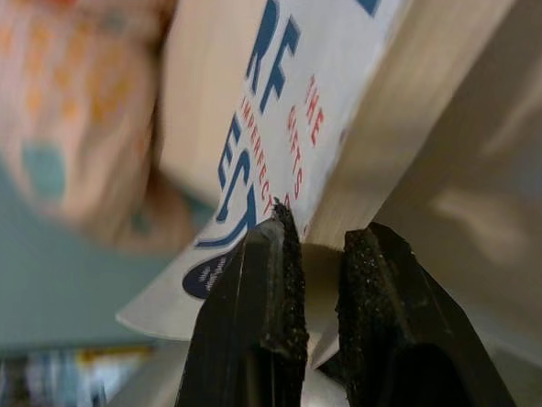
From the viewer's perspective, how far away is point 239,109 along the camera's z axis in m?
0.188

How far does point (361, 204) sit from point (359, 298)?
0.020 meters

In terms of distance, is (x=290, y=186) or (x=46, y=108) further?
(x=46, y=108)

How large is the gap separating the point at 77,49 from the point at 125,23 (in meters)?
0.064

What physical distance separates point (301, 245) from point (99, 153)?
304 millimetres

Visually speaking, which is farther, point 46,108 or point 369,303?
point 46,108

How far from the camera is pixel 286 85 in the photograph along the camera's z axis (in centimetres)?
12.2

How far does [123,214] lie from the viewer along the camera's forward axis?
379mm

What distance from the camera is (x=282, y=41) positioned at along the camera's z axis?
134 millimetres

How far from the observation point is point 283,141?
11.5 centimetres

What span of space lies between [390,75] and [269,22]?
10.6 cm

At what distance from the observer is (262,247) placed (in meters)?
0.077

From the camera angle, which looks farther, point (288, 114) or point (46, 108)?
point (46, 108)

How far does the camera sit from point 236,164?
0.595 feet

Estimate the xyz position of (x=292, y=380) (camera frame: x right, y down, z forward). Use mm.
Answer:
(4, 30, 62)

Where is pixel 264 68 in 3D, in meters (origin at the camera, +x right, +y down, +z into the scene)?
(-0.003, -0.056, 0.152)

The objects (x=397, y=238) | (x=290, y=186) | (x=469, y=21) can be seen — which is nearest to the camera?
(x=469, y=21)

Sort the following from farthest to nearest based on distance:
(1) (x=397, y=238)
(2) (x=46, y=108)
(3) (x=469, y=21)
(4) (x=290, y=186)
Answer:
(2) (x=46, y=108) > (4) (x=290, y=186) > (1) (x=397, y=238) > (3) (x=469, y=21)

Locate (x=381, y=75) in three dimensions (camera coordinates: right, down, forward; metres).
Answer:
(0.019, -0.022, 0.063)

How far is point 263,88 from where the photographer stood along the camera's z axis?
15.1 cm

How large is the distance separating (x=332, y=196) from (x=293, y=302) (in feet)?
0.080

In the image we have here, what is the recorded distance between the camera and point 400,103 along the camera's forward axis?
0.066m
